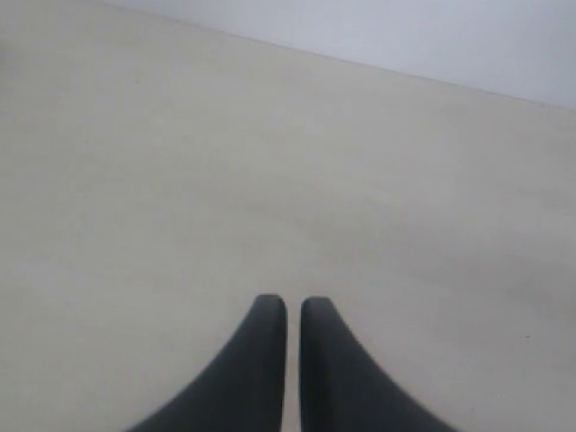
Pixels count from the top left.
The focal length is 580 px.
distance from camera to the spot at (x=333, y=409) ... 2.9 inches.
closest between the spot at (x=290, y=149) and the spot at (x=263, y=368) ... The spot at (x=263, y=368).
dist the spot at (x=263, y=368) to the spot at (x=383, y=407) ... 0.8 inches.
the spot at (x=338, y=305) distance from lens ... 14.0 inches.
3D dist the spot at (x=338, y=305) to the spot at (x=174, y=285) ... 3.9 inches.
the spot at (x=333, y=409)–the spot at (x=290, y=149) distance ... 16.9 inches.
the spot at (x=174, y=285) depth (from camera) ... 13.8 inches.
